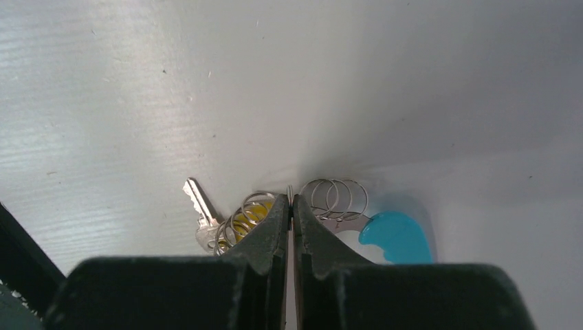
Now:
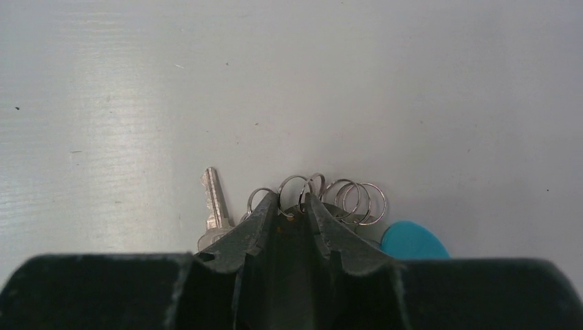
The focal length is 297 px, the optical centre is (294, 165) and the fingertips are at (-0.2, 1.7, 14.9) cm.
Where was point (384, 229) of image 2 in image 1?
[366, 221]
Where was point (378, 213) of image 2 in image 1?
[361, 206]
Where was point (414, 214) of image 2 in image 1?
[397, 203]
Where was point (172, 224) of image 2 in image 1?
[159, 223]
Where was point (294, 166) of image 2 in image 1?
[280, 169]
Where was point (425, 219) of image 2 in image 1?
[408, 207]
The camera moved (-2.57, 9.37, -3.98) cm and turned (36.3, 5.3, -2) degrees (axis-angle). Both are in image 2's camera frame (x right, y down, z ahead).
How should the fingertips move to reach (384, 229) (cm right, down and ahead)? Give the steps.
Same point in image 1: (366, 221)
Lens distortion: small
With the camera's turn undone = (366, 221) rotated by (-36.3, -5.3, 2) degrees = (354, 482)
Disparity in y = 482 - 229 = 253 px
Pixels from centre = 482 - 165 = 317 px
Depth = (focal length · move down - pixels from centre · move ahead) / disparity = (297 · 9.37 - 317 · (-3.98)) / 253 = (2782.89 - (-1261.66)) / 253 = 4044.55 / 253 = 16.0 cm
Right of the camera = (x - centre x) · depth / focal length = (384 - 294) · 16.0 / 297 = 4.8 cm
Down from the camera = (y - centre y) · depth / focal length = (229 - 165) · 16.0 / 297 = 3.4 cm
From the fingertips = (right, down, depth) - fingertips = (4.8, 3.4, 16.0) - (-0.2, 1.7, 14.9) = (5.0, 1.7, 1.1) cm
Between the fingers? no
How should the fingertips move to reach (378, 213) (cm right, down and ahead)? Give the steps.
Same point in image 1: (361, 206)
Lens distortion: small
With the camera's turn undone = (361, 206) rotated by (-36.3, -5.3, 2) degrees = (345, 453)
Disparity in y = 453 - 213 = 240 px
Pixels from centre = 453 - 165 = 288 px
Depth = (focal length · move down - pixels from centre · move ahead) / disparity = (297 · 9.37 - 288 · (-3.98)) / 240 = (2782.89 - (-1146.24)) / 240 = 3929.13 / 240 = 16.4 cm
Right of the camera = (x - centre x) · depth / focal length = (378 - 294) · 16.4 / 297 = 4.6 cm
Down from the camera = (y - centre y) · depth / focal length = (213 - 165) · 16.4 / 297 = 2.7 cm
From the fingertips = (right, down, depth) - fingertips = (4.6, 2.7, 16.4) - (-0.2, 1.7, 14.9) = (4.8, 1.0, 1.5) cm
Between the fingers? maybe
